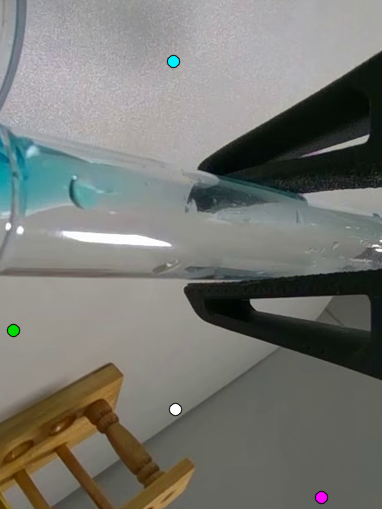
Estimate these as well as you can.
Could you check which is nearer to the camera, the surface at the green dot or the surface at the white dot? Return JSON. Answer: {"result": "surface at the green dot"}
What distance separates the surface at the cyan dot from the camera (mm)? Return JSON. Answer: {"result_mm": 199}
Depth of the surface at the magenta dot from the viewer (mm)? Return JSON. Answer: {"result_mm": 563}
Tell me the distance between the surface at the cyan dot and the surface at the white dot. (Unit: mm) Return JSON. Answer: {"result_mm": 421}
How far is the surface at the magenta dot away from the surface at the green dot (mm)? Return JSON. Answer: {"result_mm": 450}
